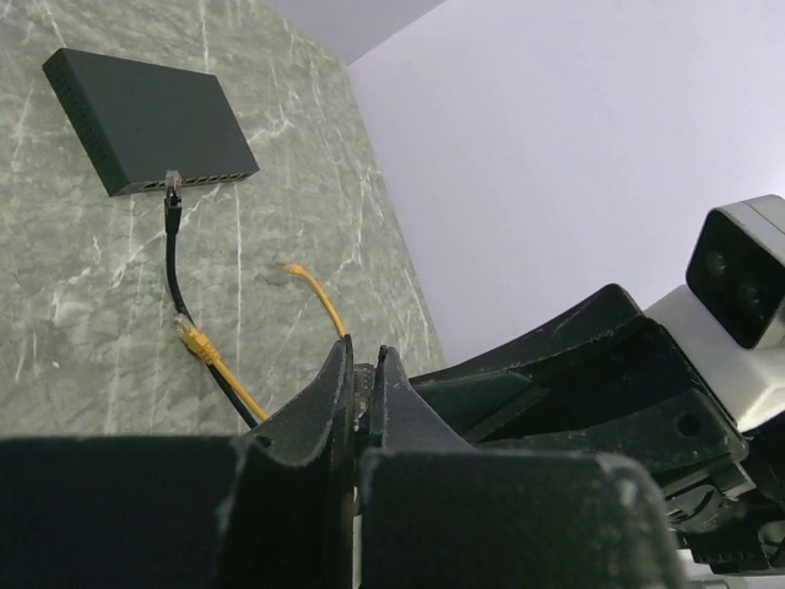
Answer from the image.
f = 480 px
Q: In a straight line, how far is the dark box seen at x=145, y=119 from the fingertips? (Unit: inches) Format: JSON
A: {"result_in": 12.7}
